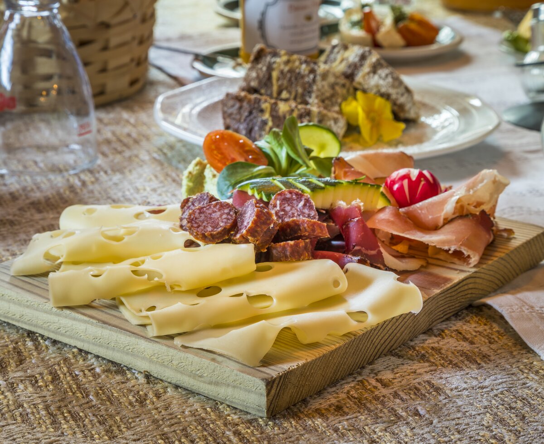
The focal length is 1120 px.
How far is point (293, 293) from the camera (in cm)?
55.4
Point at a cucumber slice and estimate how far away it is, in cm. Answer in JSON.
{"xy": [319, 190], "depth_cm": 60.9}
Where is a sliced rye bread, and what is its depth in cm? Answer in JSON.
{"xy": [272, 114], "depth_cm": 84.0}
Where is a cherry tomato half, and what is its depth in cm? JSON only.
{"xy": [230, 149], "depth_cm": 68.4}
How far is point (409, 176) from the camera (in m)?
0.65
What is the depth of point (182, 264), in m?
0.56
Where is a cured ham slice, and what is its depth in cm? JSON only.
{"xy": [442, 239], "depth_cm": 61.9}
